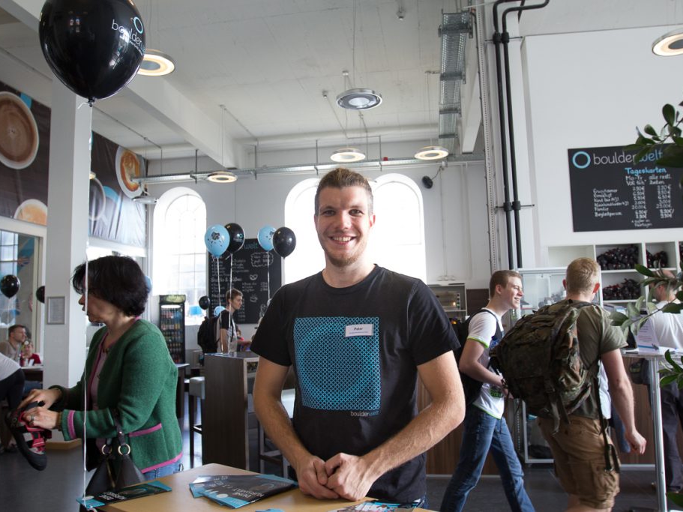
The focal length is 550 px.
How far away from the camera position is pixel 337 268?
1.62 metres

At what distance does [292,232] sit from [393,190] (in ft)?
12.3

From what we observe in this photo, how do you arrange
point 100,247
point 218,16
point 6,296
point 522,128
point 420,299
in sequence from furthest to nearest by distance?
point 100,247, point 6,296, point 218,16, point 522,128, point 420,299

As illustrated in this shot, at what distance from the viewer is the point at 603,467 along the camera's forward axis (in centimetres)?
229

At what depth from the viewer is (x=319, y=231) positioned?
1.63 metres

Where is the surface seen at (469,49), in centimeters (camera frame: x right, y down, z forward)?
(176, -283, 757)

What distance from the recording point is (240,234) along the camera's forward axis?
930 cm

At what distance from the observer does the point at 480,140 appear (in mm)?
11393

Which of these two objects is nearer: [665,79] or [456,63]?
[665,79]

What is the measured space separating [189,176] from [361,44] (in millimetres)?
5275

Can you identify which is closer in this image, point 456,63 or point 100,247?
point 456,63

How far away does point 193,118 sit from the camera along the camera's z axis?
32.0 feet

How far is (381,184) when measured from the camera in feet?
39.6

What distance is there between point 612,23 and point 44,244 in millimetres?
9041

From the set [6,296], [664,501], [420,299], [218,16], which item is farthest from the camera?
[6,296]

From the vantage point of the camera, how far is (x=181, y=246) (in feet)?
42.3

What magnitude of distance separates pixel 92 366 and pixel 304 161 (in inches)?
405

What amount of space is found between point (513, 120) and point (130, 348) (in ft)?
15.9

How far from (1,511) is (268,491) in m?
3.80

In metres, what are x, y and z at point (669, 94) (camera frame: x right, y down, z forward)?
(3.54, -1.74, 5.98)

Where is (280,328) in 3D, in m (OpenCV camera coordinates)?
(-0.19, 0.22, 1.70)

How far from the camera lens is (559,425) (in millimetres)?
2349

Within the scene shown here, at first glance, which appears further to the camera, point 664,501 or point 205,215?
point 205,215
